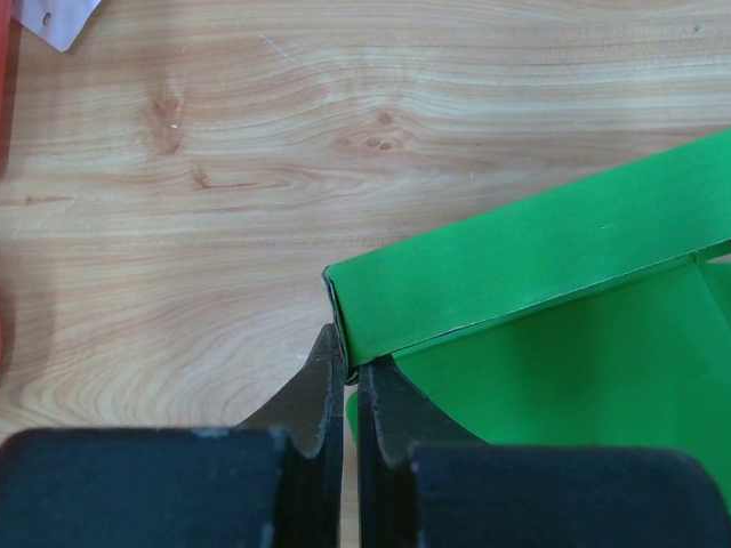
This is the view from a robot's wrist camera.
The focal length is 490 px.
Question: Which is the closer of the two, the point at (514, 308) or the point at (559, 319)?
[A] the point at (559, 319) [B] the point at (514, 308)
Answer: B

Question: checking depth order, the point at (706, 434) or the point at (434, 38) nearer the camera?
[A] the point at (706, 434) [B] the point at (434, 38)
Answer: A

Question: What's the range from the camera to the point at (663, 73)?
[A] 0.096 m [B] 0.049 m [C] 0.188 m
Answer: C

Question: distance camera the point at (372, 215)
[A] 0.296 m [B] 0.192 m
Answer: B

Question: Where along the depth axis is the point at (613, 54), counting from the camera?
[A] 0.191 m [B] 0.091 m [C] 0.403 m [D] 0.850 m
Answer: A

